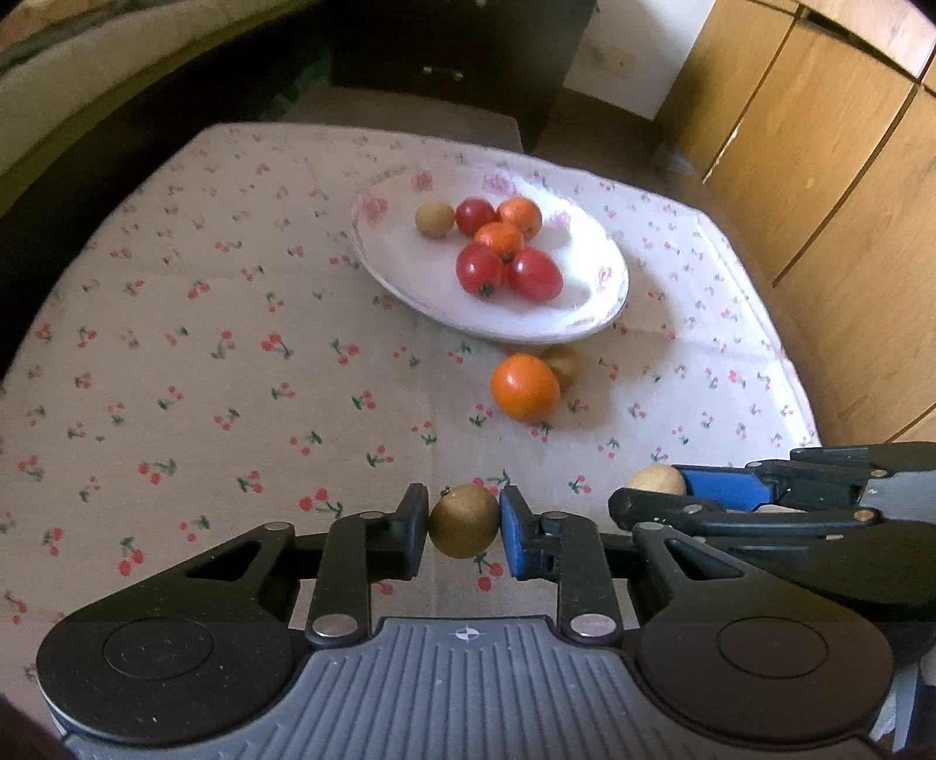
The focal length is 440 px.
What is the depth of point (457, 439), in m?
0.21
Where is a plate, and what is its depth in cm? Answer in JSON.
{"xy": [414, 265], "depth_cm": 26.5}
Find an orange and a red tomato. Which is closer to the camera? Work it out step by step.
Orange: at (525, 386), depth: about 21.0 cm
Red tomato: at (534, 275), depth: about 25.5 cm
Depths: 21.0 < 25.5
Answer: orange
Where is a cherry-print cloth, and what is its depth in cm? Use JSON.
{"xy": [216, 376], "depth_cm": 19.6}
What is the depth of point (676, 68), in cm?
101.0
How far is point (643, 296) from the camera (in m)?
0.32
